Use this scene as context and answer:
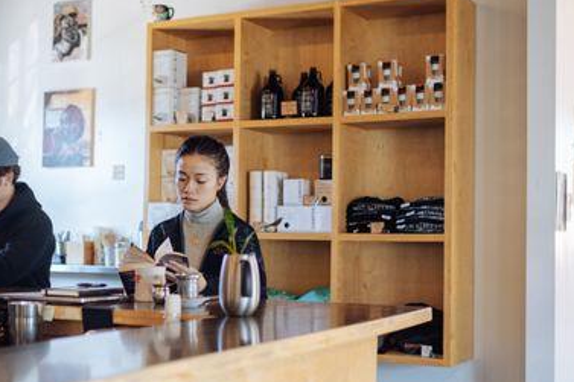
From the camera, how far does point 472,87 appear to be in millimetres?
4569

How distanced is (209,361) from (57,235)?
457 cm

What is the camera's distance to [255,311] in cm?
242

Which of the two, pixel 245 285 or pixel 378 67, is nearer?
pixel 245 285

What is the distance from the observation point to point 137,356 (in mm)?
1561

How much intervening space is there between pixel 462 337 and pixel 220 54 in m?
2.16

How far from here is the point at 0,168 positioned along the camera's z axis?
147 inches

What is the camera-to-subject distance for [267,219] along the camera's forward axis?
15.7ft

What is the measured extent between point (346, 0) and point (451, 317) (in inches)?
64.1

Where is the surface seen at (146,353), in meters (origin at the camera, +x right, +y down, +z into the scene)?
(-0.25, 0.29, 1.60)

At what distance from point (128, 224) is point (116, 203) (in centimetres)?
17

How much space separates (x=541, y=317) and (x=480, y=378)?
2.03 feet

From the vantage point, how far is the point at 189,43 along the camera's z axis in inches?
211

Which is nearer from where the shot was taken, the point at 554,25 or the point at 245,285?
the point at 245,285

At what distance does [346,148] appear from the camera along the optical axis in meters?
4.57

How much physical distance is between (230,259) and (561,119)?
2369mm

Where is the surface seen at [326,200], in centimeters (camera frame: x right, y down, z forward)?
(20, 5, 468)

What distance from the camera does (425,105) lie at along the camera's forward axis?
4.37 meters

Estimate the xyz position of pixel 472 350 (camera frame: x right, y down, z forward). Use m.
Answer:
(0.92, 0.79, 4.51)

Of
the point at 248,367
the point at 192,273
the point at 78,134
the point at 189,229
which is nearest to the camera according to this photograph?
the point at 248,367

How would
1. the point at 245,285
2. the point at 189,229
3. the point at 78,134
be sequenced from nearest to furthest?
the point at 245,285
the point at 189,229
the point at 78,134

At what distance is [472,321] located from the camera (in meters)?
4.53
